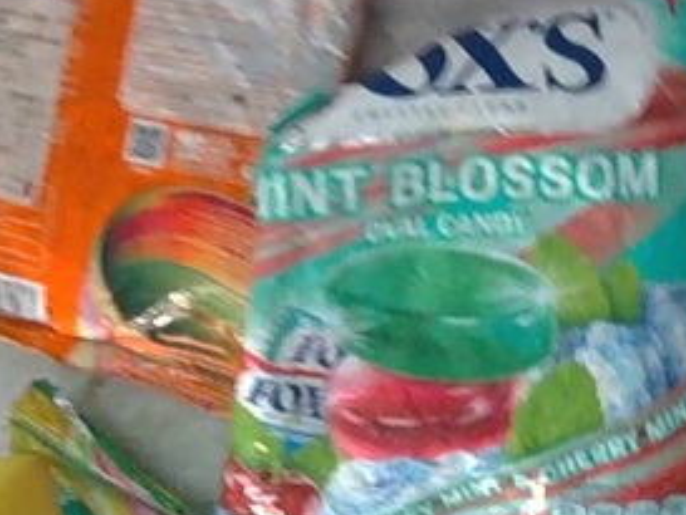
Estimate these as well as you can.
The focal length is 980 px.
(1) is the camera less than 100 millimeters away from the teal packet at (473, 302)
Solution: No
(2) is the camera less than 600 millimeters away from the orange packet at (144, 51)
Solution: Yes
(3) is the camera less than 340 millimeters away from point (285, 496)
Solution: Yes
(4) is the camera less than 100 millimeters away from point (669, 217)
Solution: No
(5) is the camera less than 600 millimeters away from point (96, 395)
Solution: Yes
